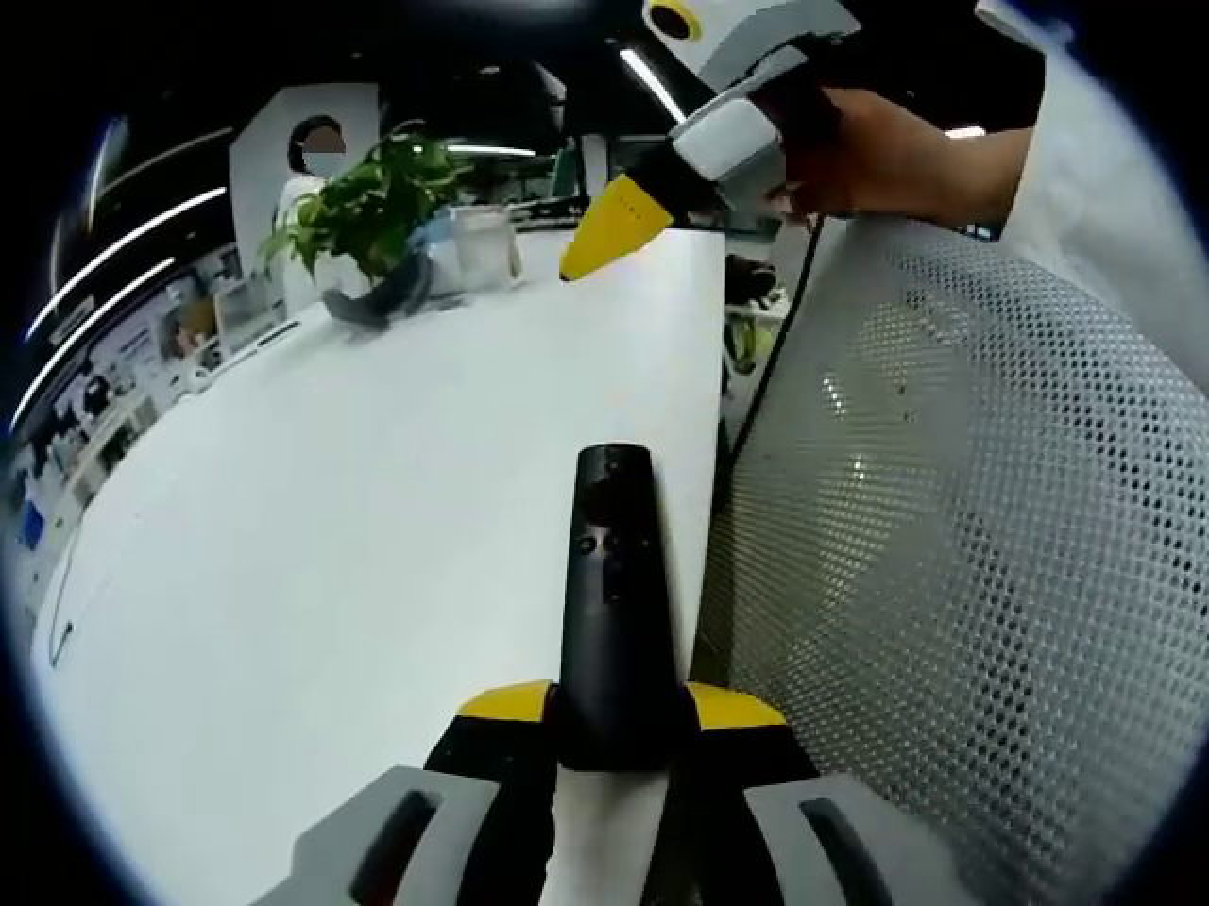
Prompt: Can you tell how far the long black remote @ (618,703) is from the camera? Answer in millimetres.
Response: 99 mm.

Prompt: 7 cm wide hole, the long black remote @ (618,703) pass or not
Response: Yes.

